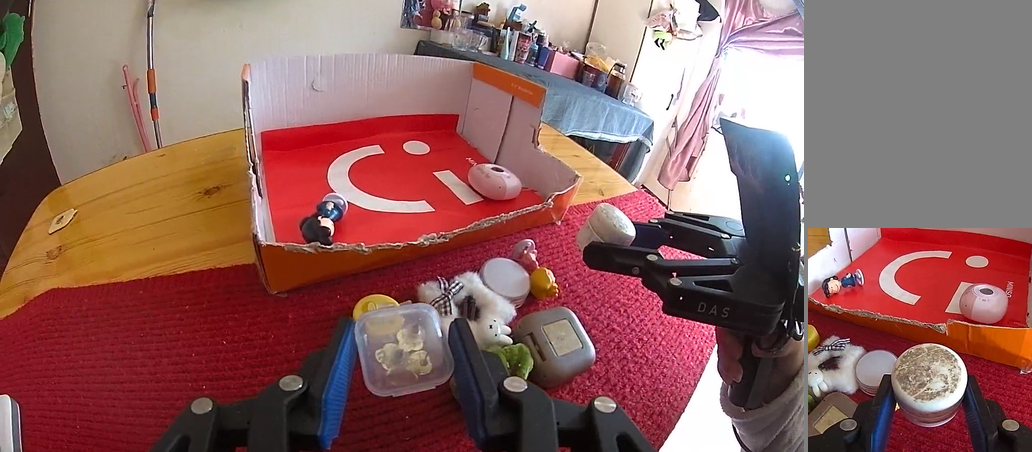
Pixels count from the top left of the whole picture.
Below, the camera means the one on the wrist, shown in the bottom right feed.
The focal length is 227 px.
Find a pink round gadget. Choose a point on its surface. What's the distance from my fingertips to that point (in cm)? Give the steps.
Where the fingertips would meet: at (929, 386), depth: about 12.9 cm
Pink round gadget: at (982, 303), depth: about 20.0 cm
Forward = object depth - fingertip depth = 20.0 - 12.9 = 7.1 cm
Right of the fingertips: about 4.9 cm
Down from the fingertips: about -5.4 cm
Distance = sqrt(forward^2 + right^2 + down^2) = sqrt(7.1^2 + 4.9^2 + (-5.4)^2) = 10.2 cm
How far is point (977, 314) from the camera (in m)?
0.201
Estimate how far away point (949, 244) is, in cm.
34.3
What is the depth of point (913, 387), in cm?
9.5
